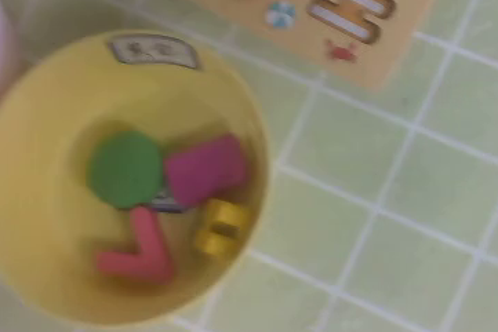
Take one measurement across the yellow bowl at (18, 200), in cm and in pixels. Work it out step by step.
True size ≈ 12.5 cm
Opposite edges: (53, 314), (190, 41)
Size in the image = √((190 − 53)² + (314 − 41)²) = 305 px
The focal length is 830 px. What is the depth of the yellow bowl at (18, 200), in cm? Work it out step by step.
Distance = focal length × true size / size in the image = 830 × 12.5 / 305 = 34.0 cm
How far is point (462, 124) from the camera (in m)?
0.376
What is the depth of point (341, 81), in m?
0.385
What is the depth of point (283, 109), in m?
0.387
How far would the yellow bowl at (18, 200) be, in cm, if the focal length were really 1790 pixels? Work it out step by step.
Distance = focal length × true size / size in the image = 1790 × 12.5 / 305 = 73.4 cm
